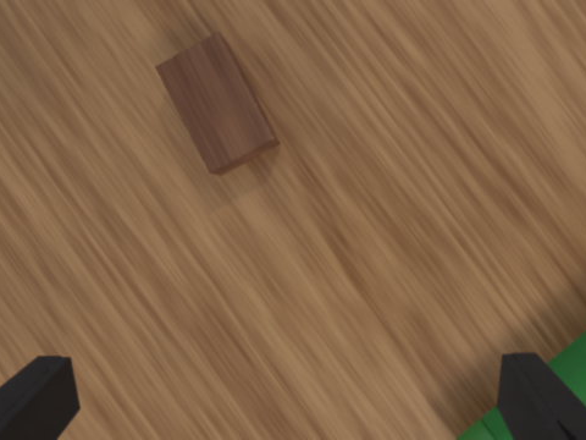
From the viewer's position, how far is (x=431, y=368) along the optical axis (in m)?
0.169

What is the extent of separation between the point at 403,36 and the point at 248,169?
0.246 feet

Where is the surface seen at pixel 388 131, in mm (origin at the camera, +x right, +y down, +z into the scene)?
(35, -33, 170)

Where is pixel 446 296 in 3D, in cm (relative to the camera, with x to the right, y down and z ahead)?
(5.6, 2.8, 16.8)

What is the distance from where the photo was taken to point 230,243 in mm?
179

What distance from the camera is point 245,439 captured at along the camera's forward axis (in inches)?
7.09

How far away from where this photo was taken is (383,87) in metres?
0.170

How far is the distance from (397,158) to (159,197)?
0.091m

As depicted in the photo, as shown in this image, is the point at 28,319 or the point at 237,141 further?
the point at 28,319

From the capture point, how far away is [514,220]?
164 millimetres

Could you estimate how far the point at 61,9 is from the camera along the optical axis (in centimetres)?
18.7

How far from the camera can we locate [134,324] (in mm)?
185

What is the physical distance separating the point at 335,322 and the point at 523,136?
0.096 metres

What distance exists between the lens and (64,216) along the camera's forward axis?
188 mm

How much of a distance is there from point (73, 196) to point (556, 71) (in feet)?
0.609

